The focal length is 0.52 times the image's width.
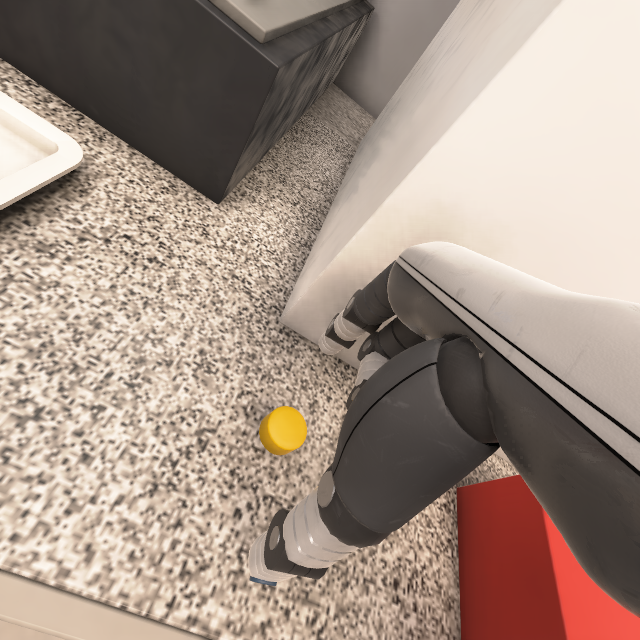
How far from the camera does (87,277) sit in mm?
244

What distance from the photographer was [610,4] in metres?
0.137

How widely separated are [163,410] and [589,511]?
0.729 feet

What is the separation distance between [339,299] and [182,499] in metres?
0.173

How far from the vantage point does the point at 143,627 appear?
17.1 cm

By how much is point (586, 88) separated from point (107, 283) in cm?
29.7

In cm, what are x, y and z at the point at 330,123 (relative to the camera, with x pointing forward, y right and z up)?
(61.2, 1.8, 34.5)

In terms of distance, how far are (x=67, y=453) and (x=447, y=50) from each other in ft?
1.451

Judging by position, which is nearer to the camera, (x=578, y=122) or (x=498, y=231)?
(x=578, y=122)

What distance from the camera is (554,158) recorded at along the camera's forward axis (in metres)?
0.177

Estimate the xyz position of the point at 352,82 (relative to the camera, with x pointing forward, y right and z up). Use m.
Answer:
(0.719, 0.067, 0.490)

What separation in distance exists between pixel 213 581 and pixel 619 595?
0.197 meters

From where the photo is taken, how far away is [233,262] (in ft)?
1.063

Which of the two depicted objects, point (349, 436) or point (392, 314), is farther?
point (392, 314)

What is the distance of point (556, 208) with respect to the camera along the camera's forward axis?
0.634 feet

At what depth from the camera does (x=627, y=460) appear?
0.060 meters

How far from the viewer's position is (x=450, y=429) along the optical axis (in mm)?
96

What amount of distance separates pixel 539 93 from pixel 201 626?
0.312 m

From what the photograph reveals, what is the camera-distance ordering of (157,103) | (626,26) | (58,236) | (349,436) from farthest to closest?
(157,103) > (58,236) > (626,26) > (349,436)

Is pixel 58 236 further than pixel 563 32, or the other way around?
pixel 58 236

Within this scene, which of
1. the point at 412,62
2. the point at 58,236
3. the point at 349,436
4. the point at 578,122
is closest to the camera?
the point at 349,436

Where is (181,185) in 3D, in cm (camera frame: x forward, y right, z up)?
(33.9, -13.5, 13.1)

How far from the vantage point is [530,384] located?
7.8cm
